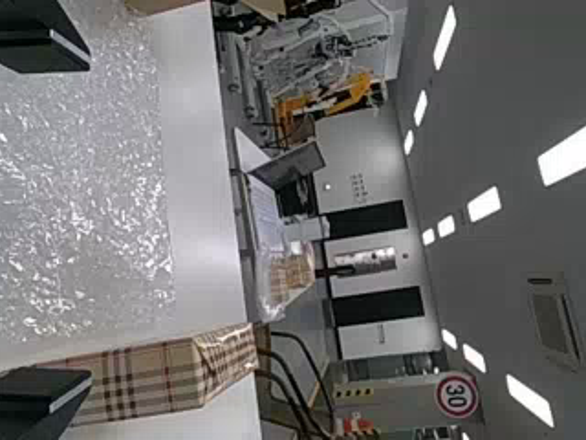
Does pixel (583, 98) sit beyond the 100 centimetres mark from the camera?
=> Yes
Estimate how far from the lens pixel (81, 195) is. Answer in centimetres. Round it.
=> 26 centimetres
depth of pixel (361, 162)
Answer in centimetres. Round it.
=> 1044 centimetres
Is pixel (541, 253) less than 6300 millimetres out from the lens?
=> Yes
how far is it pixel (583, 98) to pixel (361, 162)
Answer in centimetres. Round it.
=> 764 centimetres
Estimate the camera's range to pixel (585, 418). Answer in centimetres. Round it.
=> 361 centimetres
